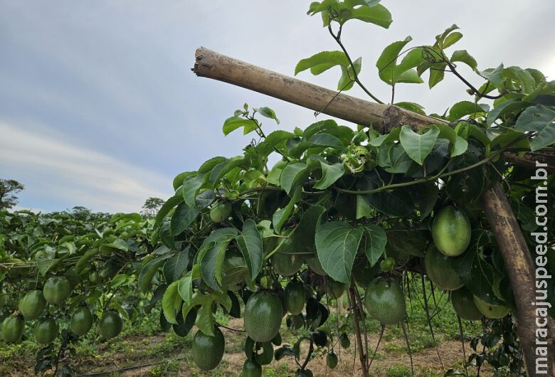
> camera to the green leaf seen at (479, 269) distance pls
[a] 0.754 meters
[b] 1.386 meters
[a]
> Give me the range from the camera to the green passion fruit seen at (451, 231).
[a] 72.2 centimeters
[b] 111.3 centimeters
[a]
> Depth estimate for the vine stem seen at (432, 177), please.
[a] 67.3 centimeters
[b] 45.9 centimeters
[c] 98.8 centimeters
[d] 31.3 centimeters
[a]
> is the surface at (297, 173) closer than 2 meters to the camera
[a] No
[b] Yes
[b]
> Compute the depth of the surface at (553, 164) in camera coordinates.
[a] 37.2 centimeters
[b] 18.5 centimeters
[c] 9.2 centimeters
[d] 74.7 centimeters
[d]
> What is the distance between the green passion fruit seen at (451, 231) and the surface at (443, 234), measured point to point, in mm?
13 millimeters.
